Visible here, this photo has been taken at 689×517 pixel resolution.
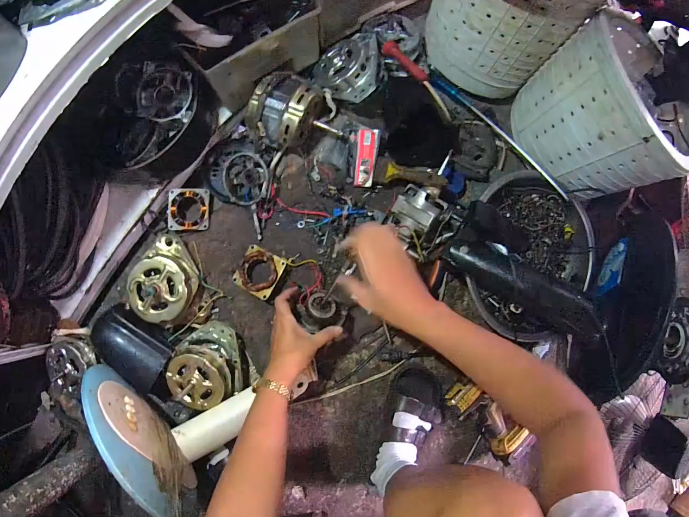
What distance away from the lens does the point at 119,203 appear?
505 mm

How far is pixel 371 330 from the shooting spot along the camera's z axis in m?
0.59

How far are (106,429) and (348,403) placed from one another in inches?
16.61

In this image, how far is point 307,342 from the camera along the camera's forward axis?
1.524ft

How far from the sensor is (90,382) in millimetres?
343

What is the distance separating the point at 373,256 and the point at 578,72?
0.43 meters

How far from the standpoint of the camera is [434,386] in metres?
0.57

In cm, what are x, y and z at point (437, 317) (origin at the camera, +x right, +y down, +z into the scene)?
(10.6, 6.6, 37.0)

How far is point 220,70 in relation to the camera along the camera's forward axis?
41.8cm

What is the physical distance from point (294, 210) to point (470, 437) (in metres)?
0.57

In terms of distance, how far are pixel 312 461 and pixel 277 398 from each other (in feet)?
0.92

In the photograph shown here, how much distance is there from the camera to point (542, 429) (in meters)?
0.28

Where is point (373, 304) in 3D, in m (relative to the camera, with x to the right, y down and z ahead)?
(0.034, 0.052, 0.383)

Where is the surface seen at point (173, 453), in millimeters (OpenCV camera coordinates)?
(-260, 303, 407)

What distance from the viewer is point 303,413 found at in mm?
582

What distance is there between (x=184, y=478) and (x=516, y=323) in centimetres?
62.5

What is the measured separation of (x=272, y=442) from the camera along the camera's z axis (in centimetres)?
34.7
